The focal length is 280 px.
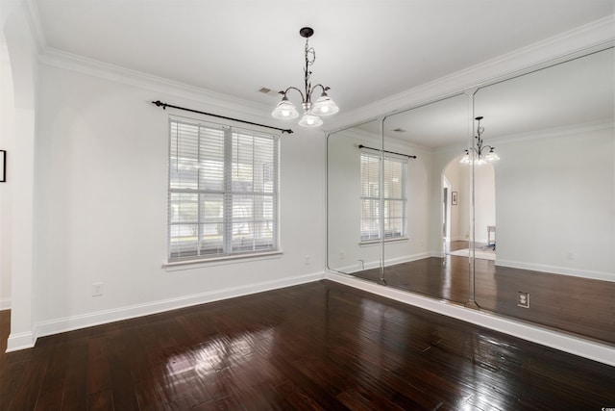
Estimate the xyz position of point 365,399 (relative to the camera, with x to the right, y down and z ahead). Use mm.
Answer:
(383, 1280, 1835)

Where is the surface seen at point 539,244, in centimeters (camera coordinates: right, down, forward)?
(238, 40, 285)

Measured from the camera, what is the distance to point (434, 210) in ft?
12.8

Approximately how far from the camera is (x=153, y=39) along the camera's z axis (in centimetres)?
262

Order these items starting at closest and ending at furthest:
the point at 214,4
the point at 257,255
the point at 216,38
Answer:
the point at 214,4, the point at 216,38, the point at 257,255

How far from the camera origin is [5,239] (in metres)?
3.40

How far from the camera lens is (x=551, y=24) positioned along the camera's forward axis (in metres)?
2.35

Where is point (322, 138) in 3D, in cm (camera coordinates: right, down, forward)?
(27, -122, 505)

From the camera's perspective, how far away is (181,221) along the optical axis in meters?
3.60

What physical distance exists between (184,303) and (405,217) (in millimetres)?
3336

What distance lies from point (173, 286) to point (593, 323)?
14.4 feet

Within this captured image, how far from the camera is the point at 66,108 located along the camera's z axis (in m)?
2.92

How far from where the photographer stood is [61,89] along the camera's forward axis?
289 cm

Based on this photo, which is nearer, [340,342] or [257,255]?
[340,342]

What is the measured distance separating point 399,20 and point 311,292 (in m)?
3.51

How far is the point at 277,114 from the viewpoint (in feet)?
8.07

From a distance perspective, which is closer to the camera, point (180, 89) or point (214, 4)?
point (214, 4)

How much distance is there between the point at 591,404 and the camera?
1.78 metres

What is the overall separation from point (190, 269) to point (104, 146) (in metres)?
1.76

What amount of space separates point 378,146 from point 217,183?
8.28ft

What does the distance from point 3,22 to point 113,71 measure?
5.48 ft

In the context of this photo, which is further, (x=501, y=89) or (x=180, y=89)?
(x=180, y=89)

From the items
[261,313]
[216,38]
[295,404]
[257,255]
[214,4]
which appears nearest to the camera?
[295,404]
